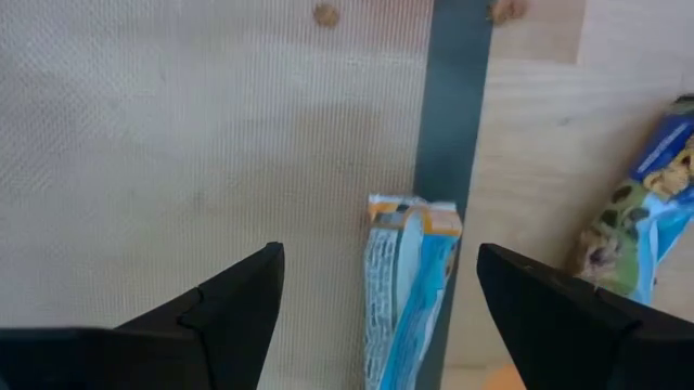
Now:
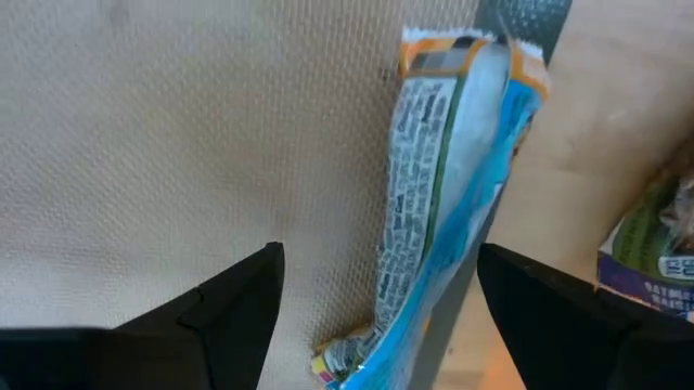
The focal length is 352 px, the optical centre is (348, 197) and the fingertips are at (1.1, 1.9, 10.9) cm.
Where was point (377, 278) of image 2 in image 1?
[364, 363]
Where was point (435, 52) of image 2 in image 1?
[386, 212]
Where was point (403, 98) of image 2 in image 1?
[370, 240]
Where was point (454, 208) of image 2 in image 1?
[404, 310]
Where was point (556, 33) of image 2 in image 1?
[466, 191]
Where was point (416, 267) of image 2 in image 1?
[387, 352]
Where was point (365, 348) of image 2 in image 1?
out of view
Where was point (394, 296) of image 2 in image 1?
[376, 374]
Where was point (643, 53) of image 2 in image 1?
[527, 197]
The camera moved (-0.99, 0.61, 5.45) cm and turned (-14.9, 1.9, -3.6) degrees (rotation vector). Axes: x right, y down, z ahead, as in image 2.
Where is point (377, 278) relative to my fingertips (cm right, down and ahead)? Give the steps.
In image 1: (364, 363)
Lens distortion: small
Without the rotation = (364, 363) rotated by (14.9, -1.9, 3.6) degrees = (345, 262)
Shift in x = 345 - 377 = -32 px
Pixels from centre = 345 - 348 = -3 px
Depth = (focal length * move right - pixels from centre * move ahead) / shift = (352 * (-0.99) - (-3) * 5.45) / (-32) = (-348.48 - (-16.35)) / (-32) = -332.13 / (-32) = 10.4 cm
Right of the camera = (x - centre x) * depth / focal length = (377 - 348) * 10.4 / 352 = 0.9 cm
Down from the camera = (y - centre y) * depth / focal length = (278 - 197) * 10.4 / 352 = 2.4 cm
From the fingertips = (right, down, depth) - fingertips = (0.9, 2.4, 10.4) - (1.1, 1.9, 10.9) = (-0.2, 0.5, -0.5) cm
Would the fingertips close on that exact spot? yes
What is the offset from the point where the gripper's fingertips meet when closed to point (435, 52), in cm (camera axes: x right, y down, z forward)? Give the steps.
In image 1: (386, 212)
Lens distortion: small
Without the rotation = (386, 212) rotated by (14.9, -1.9, 3.6) degrees = (377, 121)
Shift in y = 121 - 52 = 69 px
Pixels from centre = 121 - 197 = -76 px
Depth = (focal length * move down - pixels from centre * move ahead) / shift = (352 * 0.61 - (-76) * 5.45) / 69 = (214.72 - (-414.2)) / 69 = 628.92 / 69 = 9.1 cm
Right of the camera = (x - centre x) * depth / focal length = (435 - 348) * 9.1 / 352 = 2.2 cm
Down from the camera = (y - centre y) * depth / focal length = (52 - 197) * 9.1 / 352 = -3.7 cm
From the fingertips = (right, down, depth) - fingertips = (2.2, -3.7, 9.1) - (1.1, 1.9, 10.9) = (1.1, -5.6, -1.8) cm
Would the fingertips close on that exact spot? no
